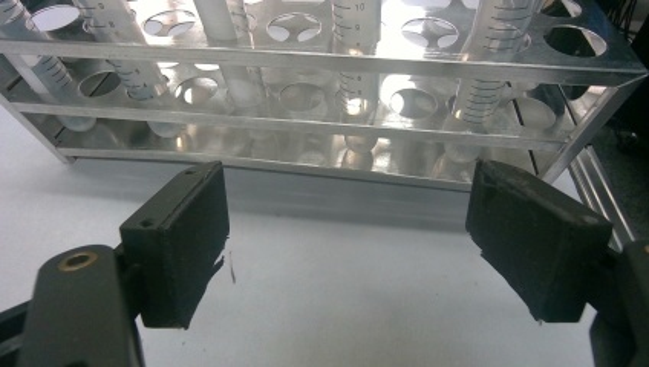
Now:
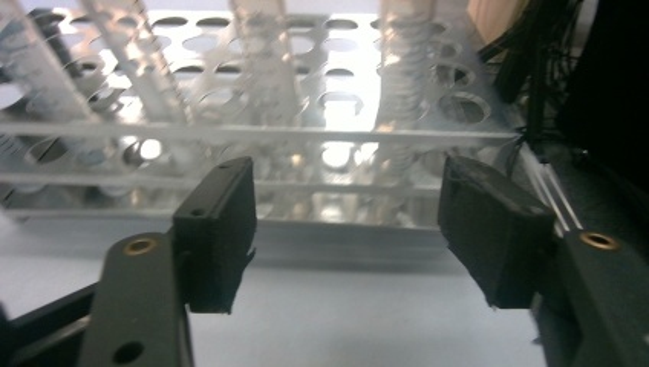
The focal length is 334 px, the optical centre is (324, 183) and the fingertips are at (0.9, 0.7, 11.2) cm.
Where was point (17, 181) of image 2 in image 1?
[68, 115]
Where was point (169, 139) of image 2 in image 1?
[226, 68]
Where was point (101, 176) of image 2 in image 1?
[153, 112]
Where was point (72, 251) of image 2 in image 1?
[120, 193]
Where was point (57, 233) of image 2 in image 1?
[105, 174]
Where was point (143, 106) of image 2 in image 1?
[203, 28]
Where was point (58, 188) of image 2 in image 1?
[107, 128]
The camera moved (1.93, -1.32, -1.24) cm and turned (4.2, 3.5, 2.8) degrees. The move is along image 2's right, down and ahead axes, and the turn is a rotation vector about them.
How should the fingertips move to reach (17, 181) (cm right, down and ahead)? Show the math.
In image 1: (68, 115)
Lens distortion: small
With the camera's turn undone = (68, 115) rotated by (-4.2, -3.5, -2.8) degrees = (35, 151)
Disparity in y = 151 - 181 = -30 px
Pixels from centre = 151 - 183 = -32 px
Depth = (focal length * move down - pixels from centre * move ahead) / disparity = (334 * (-1.32) - (-32) * (-1.24)) / (-30) = (-440.88 - 39.68) / (-30) = -480.56 / (-30) = 16.0 cm
Right of the camera = (x - centre x) * depth / focal length = (17 - 324) * 16.0 / 334 = -14.7 cm
Down from the camera = (y - centre y) * depth / focal length = (181 - 183) * 16.0 / 334 = -0.1 cm
From the fingertips = (right, down, depth) - fingertips = (-14.7, -0.1, 16.0) - (0.9, 0.7, 11.2) = (-15.6, -0.8, 4.8) cm
If I closed now, would that point be between the fingertips? no
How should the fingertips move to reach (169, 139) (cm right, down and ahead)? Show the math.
In image 1: (226, 68)
Lens distortion: small
With the camera's turn undone = (226, 68) rotated by (-4.2, -3.5, -2.8) degrees = (201, 98)
Disparity in y = 98 - 139 = -41 px
Pixels from centre = 98 - 183 = -85 px
Depth = (focal length * move down - pixels from centre * move ahead) / disparity = (334 * (-1.32) - (-85) * (-1.24)) / (-41) = (-440.88 - 105.4) / (-41) = -546.28 / (-41) = 13.3 cm
Right of the camera = (x - centre x) * depth / focal length = (169 - 324) * 13.3 / 334 = -6.2 cm
Down from the camera = (y - centre y) * depth / focal length = (139 - 183) * 13.3 / 334 = -1.8 cm
From the fingertips = (right, down, depth) - fingertips = (-6.2, -1.8, 13.3) - (0.9, 0.7, 11.2) = (-7.1, -2.5, 2.1) cm
If I closed now, would that point be between the fingertips? no
